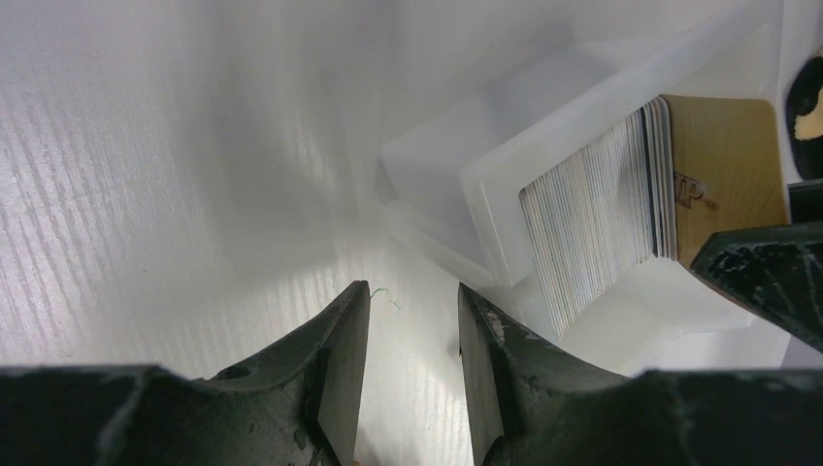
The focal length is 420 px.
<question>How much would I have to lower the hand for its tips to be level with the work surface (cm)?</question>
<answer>about 2.7cm</answer>
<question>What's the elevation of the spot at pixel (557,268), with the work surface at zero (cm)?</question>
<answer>about 7.3cm</answer>
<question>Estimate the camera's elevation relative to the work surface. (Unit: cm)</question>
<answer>about 14.4cm</answer>
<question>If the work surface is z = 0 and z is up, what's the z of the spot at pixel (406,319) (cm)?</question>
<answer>about 0.0cm</answer>
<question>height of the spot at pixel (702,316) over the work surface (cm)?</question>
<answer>about 5.7cm</answer>
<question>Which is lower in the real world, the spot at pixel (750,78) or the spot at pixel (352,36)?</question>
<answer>the spot at pixel (352,36)</answer>
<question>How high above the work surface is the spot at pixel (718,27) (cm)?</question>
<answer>about 7.4cm</answer>
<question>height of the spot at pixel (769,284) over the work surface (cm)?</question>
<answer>about 11.3cm</answer>
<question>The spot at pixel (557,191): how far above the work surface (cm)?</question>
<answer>about 7.3cm</answer>
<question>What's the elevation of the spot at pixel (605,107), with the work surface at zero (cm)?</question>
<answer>about 7.6cm</answer>
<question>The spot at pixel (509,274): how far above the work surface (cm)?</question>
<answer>about 7.6cm</answer>
